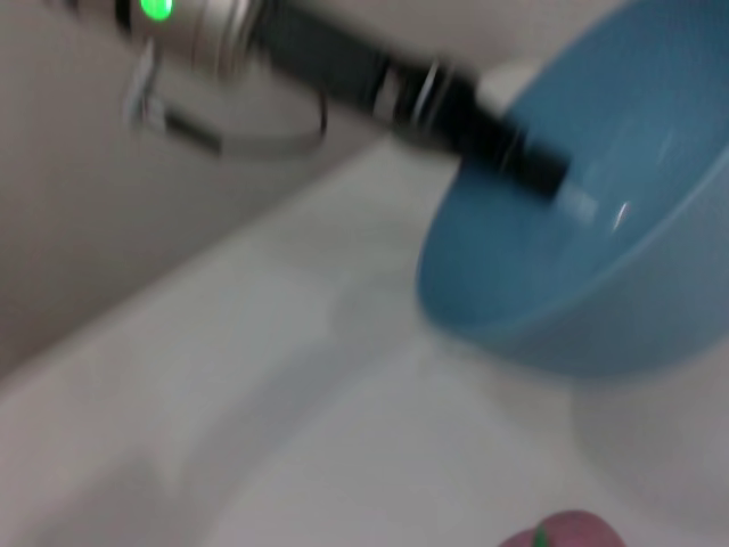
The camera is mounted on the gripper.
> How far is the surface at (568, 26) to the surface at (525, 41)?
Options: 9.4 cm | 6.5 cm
6.5 cm
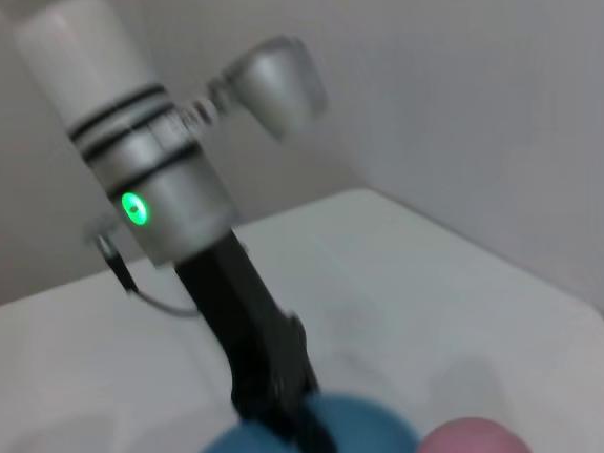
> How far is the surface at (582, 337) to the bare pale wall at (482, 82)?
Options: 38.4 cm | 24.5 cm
24.5 cm
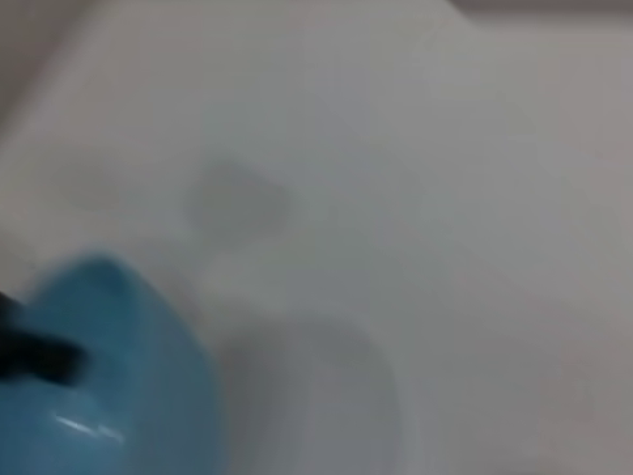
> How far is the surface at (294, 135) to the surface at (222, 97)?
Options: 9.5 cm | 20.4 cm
9.5 cm
